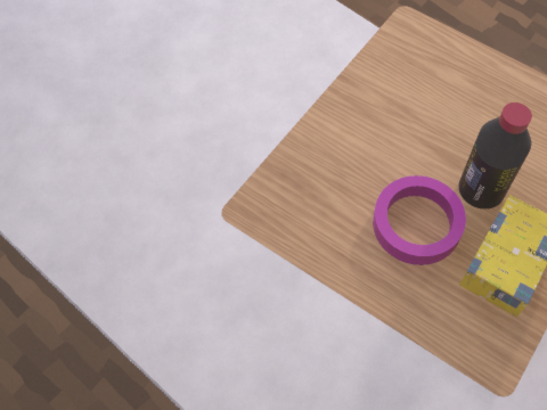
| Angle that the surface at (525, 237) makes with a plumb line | 90° |
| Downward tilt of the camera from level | 61° |
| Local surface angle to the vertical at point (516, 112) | 90° |
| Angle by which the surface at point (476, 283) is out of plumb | 1° |
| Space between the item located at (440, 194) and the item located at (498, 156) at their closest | 1.6 cm |
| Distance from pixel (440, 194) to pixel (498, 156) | 9.6 cm |
